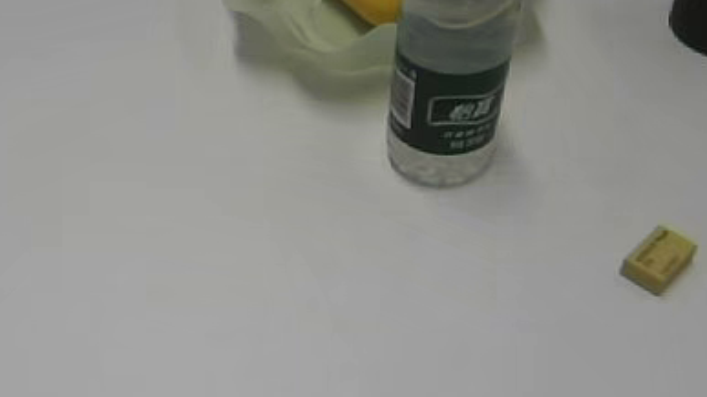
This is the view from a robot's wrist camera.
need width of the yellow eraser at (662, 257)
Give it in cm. 2.2 centimeters
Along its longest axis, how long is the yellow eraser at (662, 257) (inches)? 1.3 inches
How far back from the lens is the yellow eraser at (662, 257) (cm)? 44.1 centimeters
